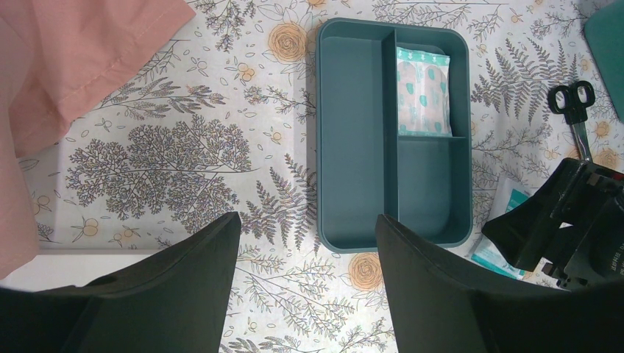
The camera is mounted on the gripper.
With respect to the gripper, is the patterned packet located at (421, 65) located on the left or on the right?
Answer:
From what I can see, right.
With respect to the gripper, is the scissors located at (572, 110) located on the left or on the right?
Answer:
From what I can see, right.
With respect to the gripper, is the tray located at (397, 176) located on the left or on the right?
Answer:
From what I can see, right.
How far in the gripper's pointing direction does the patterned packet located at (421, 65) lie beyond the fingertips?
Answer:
The patterned packet located at (421, 65) is 21.9 cm ahead.
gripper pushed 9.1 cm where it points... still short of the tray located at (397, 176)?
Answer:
Yes
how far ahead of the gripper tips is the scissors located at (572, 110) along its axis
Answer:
About 21.6 cm along the axis.
